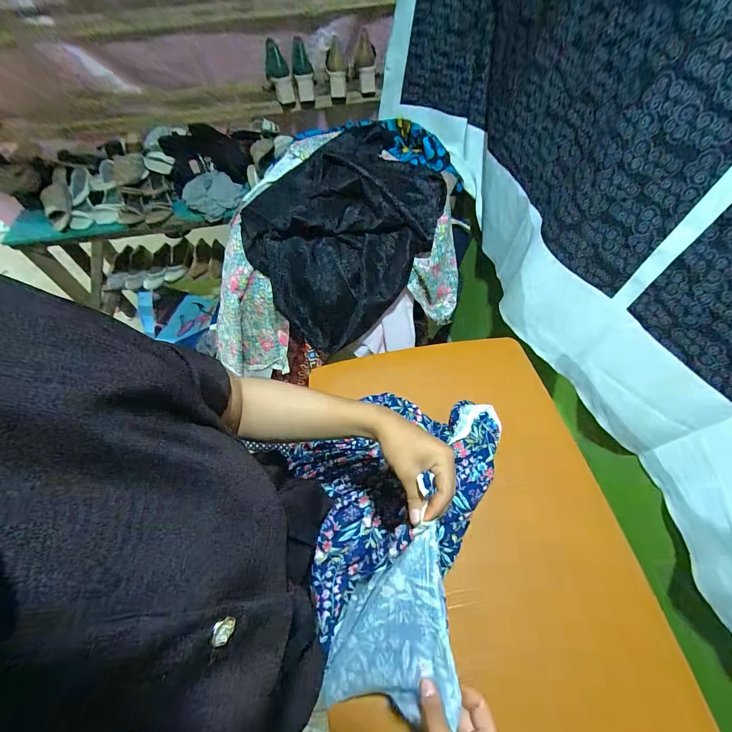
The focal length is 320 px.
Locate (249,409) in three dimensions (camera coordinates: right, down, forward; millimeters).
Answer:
(-134, 50, 367)

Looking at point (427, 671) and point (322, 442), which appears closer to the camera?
point (427, 671)

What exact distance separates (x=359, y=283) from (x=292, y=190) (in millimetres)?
270

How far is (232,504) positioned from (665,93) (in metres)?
0.663

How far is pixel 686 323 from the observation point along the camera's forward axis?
474 millimetres

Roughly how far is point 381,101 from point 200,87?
58.7cm

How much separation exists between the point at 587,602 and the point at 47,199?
5.559ft

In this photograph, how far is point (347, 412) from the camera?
1.193ft

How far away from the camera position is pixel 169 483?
190 millimetres

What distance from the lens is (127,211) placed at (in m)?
1.038

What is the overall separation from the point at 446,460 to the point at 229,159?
1.279 metres

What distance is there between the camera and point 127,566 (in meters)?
0.163

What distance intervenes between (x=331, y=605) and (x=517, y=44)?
114.2 centimetres

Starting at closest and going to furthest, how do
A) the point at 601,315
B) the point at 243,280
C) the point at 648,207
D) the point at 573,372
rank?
the point at 648,207
the point at 601,315
the point at 573,372
the point at 243,280

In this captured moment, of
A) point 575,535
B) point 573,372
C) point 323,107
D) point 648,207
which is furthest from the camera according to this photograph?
point 323,107

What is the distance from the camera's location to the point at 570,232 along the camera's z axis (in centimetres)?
59.1

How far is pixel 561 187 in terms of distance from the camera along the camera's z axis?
62.1cm

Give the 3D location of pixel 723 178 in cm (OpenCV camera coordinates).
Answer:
(43.3, -22.7, 38.6)

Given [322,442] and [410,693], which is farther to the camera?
[322,442]

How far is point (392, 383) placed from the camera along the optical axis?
72.2 cm

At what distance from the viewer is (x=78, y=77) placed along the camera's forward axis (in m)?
0.900

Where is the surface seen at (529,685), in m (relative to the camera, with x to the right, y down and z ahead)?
(0.231, 0.451, 0.451)
